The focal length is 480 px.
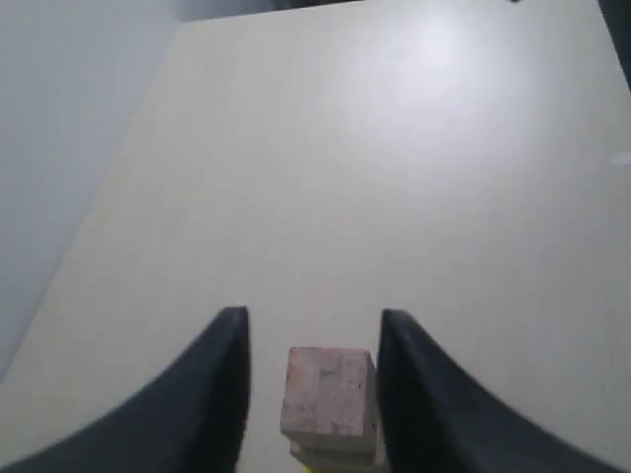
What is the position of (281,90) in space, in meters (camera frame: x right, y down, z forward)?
(-0.048, -0.186, 0.725)

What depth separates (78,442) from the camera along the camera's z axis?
0.06 meters

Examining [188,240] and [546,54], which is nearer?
[188,240]

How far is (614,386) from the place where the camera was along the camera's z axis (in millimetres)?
401

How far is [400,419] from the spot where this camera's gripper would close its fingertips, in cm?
3.0

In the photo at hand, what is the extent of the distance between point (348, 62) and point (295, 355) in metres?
0.58

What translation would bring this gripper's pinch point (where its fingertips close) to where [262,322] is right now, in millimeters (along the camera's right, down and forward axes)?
(-55, 81, 386)

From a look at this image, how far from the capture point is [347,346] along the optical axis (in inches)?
18.51

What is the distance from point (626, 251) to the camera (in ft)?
1.53

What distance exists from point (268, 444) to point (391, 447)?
37.1cm

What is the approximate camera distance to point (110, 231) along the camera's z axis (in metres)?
0.63

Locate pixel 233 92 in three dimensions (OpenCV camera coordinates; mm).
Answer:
(-124, -188, 749)

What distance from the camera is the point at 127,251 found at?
1.975 feet

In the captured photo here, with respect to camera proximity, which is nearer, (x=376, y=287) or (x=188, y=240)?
(x=376, y=287)

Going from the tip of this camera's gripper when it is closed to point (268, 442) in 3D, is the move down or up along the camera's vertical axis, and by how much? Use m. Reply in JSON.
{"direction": "down", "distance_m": 0.172}

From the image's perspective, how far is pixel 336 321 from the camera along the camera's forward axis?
48.7cm

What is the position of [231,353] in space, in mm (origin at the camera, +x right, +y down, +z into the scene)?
(-16, 27, 95)

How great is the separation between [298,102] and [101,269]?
0.34 meters

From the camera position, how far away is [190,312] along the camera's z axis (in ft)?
1.74

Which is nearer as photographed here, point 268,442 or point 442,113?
point 268,442

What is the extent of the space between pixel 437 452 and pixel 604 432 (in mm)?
400

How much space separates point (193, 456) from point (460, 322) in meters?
0.43

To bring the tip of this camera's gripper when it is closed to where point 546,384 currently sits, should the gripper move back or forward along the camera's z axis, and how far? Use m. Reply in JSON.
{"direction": "forward", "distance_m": 0.293}

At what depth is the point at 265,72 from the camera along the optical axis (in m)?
0.76

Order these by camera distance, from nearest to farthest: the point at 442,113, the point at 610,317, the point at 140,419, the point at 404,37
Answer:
the point at 140,419 → the point at 610,317 → the point at 442,113 → the point at 404,37

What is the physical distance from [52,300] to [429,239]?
0.45 meters

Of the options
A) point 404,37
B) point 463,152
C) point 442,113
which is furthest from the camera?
point 404,37
